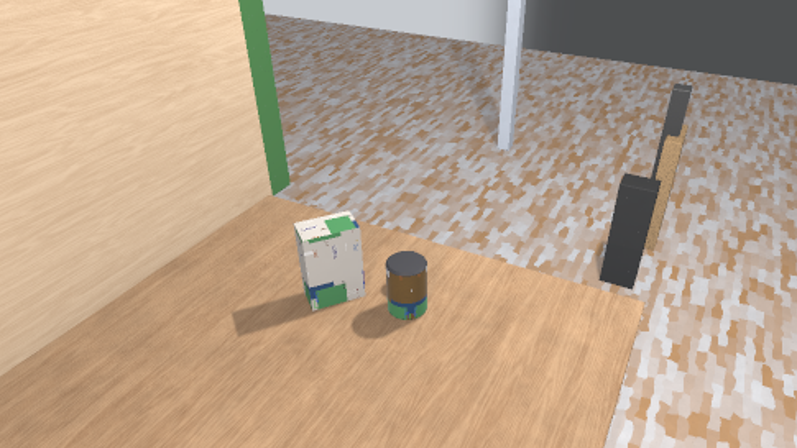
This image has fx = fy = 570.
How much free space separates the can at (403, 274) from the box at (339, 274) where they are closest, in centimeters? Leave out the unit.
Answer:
5.3
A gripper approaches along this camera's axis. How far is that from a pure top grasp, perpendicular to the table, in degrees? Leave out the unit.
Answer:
57
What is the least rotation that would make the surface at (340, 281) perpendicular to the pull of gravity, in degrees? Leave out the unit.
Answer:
90
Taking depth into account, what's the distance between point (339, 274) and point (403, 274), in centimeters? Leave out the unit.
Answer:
13.7
